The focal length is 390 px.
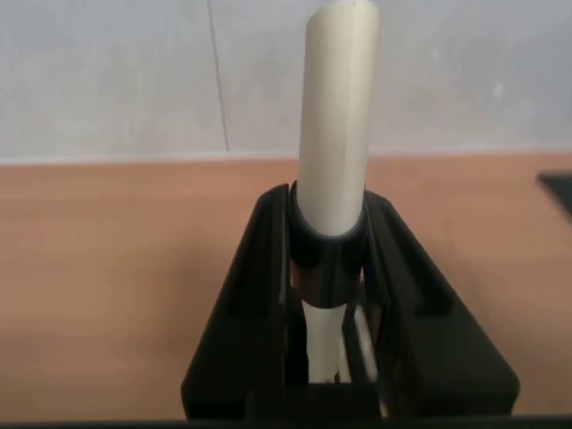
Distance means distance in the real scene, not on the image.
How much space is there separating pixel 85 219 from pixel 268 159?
297 mm

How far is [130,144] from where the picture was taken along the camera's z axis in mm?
688

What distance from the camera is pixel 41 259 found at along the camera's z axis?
486mm

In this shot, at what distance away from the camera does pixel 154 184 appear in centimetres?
59.9

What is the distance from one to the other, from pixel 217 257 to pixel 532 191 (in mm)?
515

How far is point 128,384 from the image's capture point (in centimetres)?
37.5

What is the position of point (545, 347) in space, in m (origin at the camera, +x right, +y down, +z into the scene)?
(0.288, 0.148, 0.419)

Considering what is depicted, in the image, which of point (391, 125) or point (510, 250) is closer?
point (510, 250)

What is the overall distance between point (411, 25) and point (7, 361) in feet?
2.13

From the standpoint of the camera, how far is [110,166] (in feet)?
2.07

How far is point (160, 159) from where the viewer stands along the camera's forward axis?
2.137 ft

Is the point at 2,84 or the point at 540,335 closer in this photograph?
the point at 540,335

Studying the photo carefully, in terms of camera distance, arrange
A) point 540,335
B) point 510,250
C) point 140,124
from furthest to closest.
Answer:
point 140,124 → point 510,250 → point 540,335

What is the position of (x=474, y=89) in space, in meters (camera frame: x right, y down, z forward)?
(0.314, -0.207, 0.637)

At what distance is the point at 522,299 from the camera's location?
46.5cm

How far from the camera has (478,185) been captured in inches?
24.93

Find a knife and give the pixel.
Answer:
[336,107]

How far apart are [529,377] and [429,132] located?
0.44 metres
